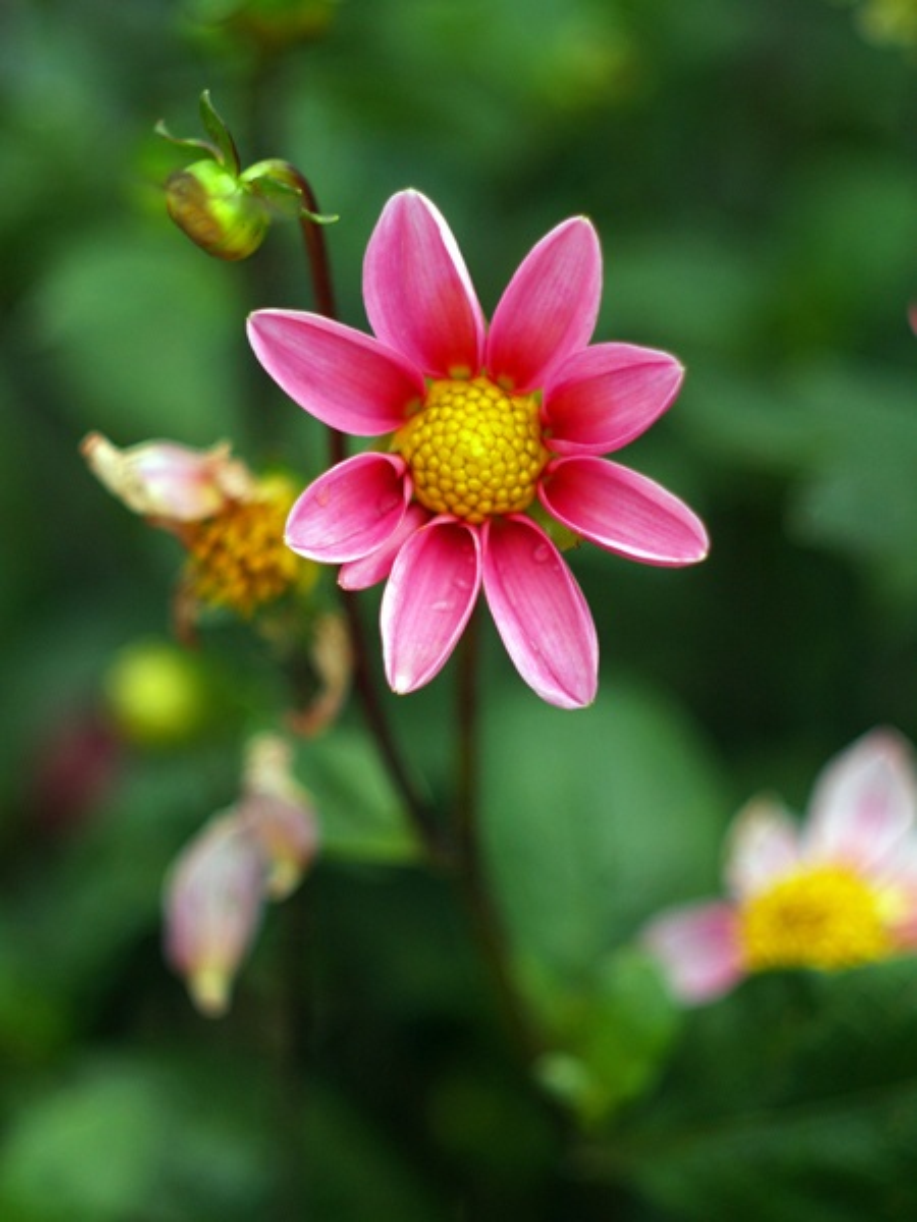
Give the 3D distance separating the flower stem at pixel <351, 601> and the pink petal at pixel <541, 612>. Approx. 3.4 cm.
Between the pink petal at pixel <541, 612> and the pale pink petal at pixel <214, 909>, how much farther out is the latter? Approx. 4.7 cm.
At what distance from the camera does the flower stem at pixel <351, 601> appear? Approx. 27.6 cm.
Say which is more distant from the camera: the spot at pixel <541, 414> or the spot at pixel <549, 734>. The spot at pixel <549, 734>.
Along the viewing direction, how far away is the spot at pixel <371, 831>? Approx. 30.7 cm.
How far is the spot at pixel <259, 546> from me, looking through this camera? Approx. 29.0 cm.
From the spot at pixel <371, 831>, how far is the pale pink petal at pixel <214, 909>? Approx. 2.8 cm.
